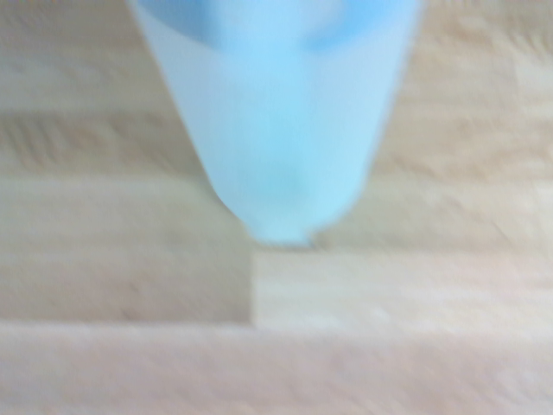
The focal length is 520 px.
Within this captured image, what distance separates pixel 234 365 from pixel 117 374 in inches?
2.90

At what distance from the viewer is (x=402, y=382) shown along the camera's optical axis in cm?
33.1

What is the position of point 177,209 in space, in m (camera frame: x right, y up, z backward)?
(-0.071, -0.005, -0.369)

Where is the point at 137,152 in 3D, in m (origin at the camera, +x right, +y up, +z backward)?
(-0.102, 0.037, -0.385)

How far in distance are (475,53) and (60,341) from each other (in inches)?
14.25

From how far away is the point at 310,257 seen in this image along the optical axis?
356 mm

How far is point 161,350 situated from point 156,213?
0.305 ft

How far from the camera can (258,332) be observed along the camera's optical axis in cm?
34.0

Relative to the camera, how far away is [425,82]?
15.65 inches

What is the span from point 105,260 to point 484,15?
0.34 meters

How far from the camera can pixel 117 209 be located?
0.37m

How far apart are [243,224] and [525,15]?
279 mm

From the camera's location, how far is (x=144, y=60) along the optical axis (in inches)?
16.00

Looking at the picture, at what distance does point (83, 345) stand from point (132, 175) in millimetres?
120

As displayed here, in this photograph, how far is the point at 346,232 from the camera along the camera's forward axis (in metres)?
0.36

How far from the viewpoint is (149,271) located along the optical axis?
1.161 ft

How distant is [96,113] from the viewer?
1.296 ft

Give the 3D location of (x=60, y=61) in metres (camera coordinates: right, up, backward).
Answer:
(-0.168, 0.109, -0.409)
